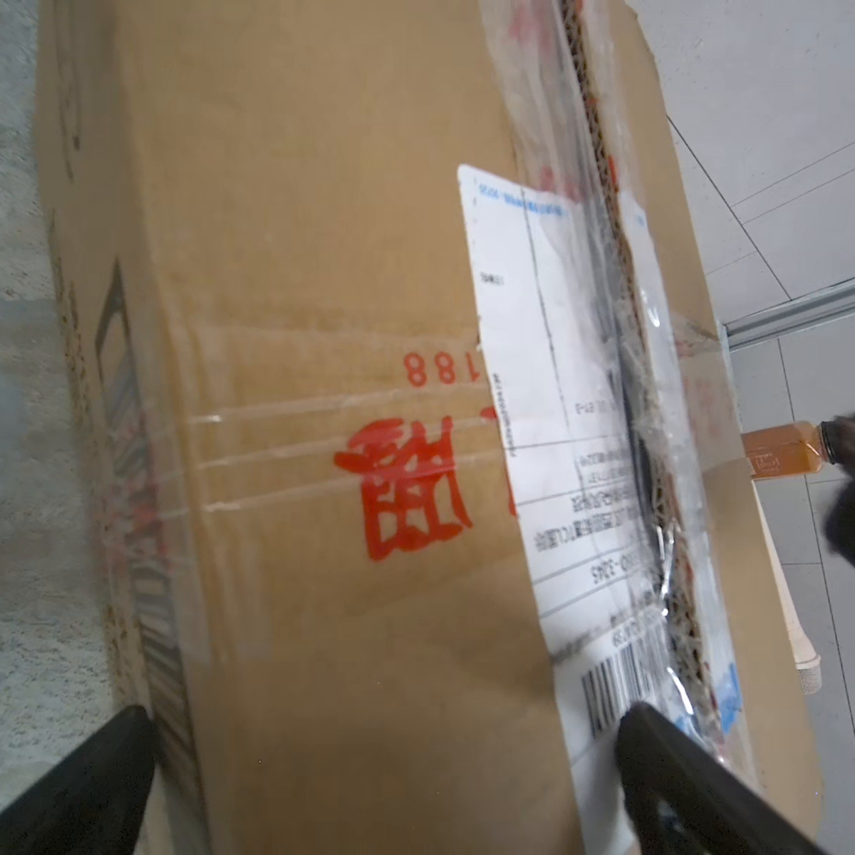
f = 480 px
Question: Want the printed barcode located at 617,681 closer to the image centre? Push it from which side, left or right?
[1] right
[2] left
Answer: 1

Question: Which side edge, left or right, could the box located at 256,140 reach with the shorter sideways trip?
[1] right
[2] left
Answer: 2

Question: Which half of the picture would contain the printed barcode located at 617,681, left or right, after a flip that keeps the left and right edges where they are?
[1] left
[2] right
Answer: 2

